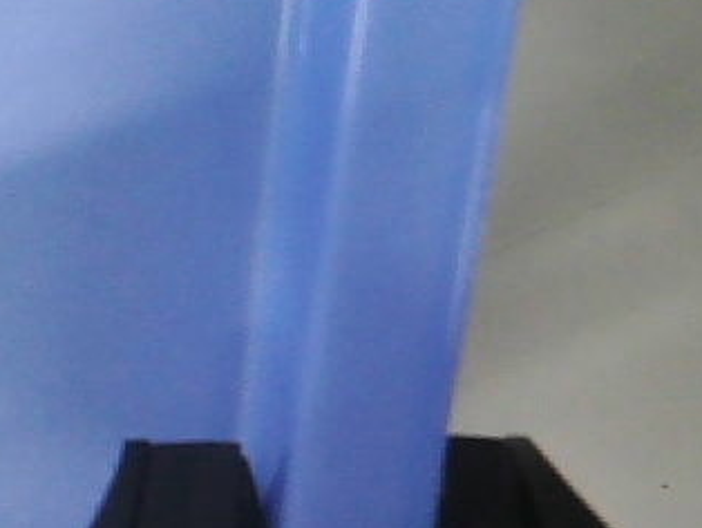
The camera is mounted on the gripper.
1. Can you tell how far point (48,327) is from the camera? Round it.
0.16 meters.
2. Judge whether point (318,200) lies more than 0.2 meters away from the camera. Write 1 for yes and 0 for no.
0
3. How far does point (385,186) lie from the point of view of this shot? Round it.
0.10 meters.
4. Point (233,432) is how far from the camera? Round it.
0.17 meters.
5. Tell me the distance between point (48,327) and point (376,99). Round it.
0.08 meters.
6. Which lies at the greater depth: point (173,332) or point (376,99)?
Point (173,332).
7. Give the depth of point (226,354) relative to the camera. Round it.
0.16 meters.
